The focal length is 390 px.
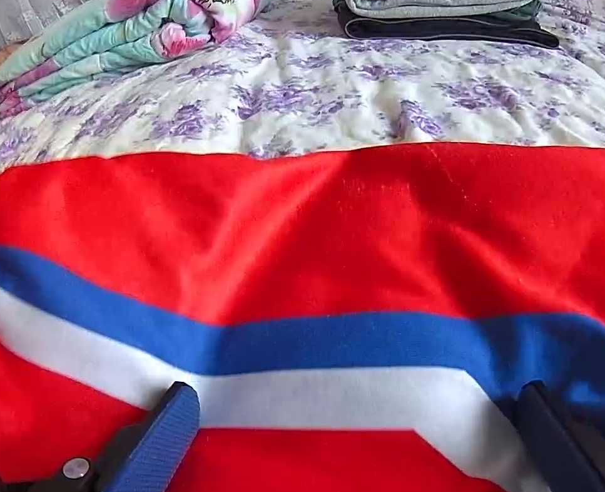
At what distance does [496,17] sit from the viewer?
362 millimetres

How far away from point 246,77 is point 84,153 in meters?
0.150

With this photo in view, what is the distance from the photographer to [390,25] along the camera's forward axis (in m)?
0.380

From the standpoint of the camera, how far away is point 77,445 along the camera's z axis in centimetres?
8.5

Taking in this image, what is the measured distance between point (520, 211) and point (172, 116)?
223 mm

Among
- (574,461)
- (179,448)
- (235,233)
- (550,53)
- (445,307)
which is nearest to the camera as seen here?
(574,461)

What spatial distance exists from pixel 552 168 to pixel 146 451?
179 millimetres

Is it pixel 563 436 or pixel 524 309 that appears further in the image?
pixel 524 309

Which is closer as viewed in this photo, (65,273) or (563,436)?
(563,436)

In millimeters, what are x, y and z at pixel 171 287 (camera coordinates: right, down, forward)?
(-44, 13, 124)

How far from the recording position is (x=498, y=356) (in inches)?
3.89

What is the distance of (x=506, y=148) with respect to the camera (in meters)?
0.152

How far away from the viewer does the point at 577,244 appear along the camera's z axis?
0.382ft

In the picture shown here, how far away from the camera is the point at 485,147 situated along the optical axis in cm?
15.5

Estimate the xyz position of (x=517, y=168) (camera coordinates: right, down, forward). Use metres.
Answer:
(0.090, -0.035, 0.143)

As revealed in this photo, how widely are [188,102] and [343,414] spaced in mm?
244

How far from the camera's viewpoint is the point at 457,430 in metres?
0.086

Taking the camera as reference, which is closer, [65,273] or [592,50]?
[65,273]

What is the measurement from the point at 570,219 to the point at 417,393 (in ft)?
0.308

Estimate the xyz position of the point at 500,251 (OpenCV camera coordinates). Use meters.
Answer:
(0.069, 0.001, 0.123)

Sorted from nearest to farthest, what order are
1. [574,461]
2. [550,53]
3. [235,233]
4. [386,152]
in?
[574,461] → [235,233] → [386,152] → [550,53]

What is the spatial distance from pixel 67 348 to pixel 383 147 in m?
0.151

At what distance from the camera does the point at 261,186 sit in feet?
0.500
